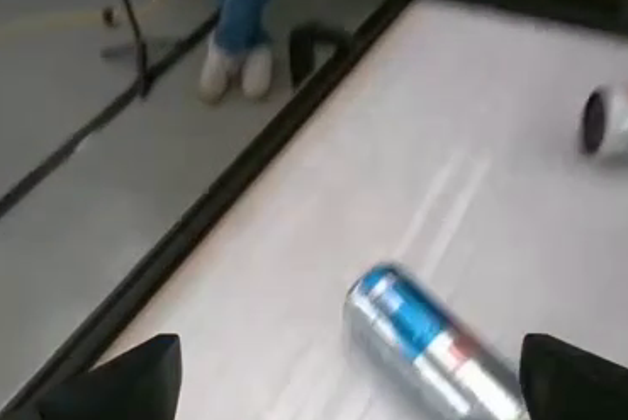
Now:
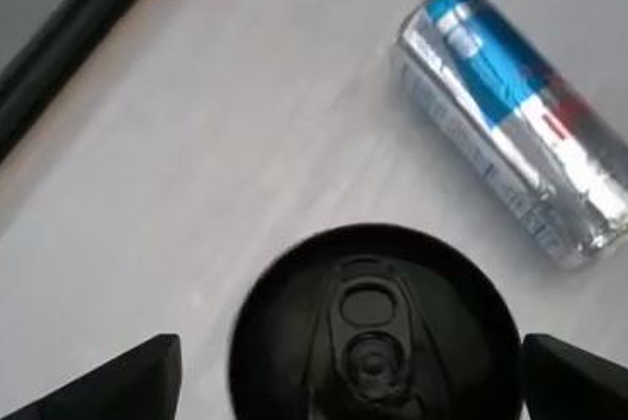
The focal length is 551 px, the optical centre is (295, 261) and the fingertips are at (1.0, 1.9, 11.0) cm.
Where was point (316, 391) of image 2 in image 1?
out of view
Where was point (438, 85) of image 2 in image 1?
[374, 332]
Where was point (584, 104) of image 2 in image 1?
[477, 340]
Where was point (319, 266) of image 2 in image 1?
out of view
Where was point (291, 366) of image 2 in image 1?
out of view
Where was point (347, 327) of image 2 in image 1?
out of view
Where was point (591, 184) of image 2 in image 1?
[486, 396]
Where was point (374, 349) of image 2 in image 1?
out of view
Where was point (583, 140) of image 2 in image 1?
[476, 365]
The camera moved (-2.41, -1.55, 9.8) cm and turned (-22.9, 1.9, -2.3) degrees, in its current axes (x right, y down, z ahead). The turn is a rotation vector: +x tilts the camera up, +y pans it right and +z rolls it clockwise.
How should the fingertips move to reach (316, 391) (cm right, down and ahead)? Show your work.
Same point in image 1: out of view, so can't triangulate
Depth by eye ≈ 10.0 cm
Right of the camera = (x − centre x) × depth / focal length = (316 − 295) × 10.0 / 551 = 0.4 cm
Down from the camera = (y − centre y) × depth / focal length = (391 − 261) × 10.0 / 551 = 2.4 cm
Offset = (right, down, depth) − fingertips = (0.4, 2.4, 10.0) − (1.0, 1.9, 11.0) = (-0.6, 0.5, -1.0) cm
If I closed now, would that point be between the fingertips? yes
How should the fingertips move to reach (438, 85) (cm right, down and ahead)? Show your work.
Same point in image 1: (374, 332)
Lens distortion: small
Corrected for the turn = (374, 332) rotated by (22.9, -1.9, 2.3) degrees = (359, 111)
Shift in x = 359 − 438 = -79 px
Pixels from centre = 359 − 295 = 64 px
Depth = (focal length × move right − pixels from centre × move ahead) / shift = (551 × (-2.41) − 64 × 9.8) / (-79) = (-1327.91 − 627.2) / (-79) = -1955.11 / (-79) = 24.7 cm
Right of the camera = (x − centre x) × depth / focal length = (438 − 295) × 24.7 / 551 = 6.4 cm
Down from the camera = (y − centre y) × depth / focal length = (85 − 261) × 24.7 / 551 = -7.9 cm
Offset = (right, down, depth) − fingertips = (6.4, -7.9, 24.7) − (1.0, 1.9, 11.0) = (5.4, -9.8, 13.7) cm
If I closed now, would that point be between the fingertips? no
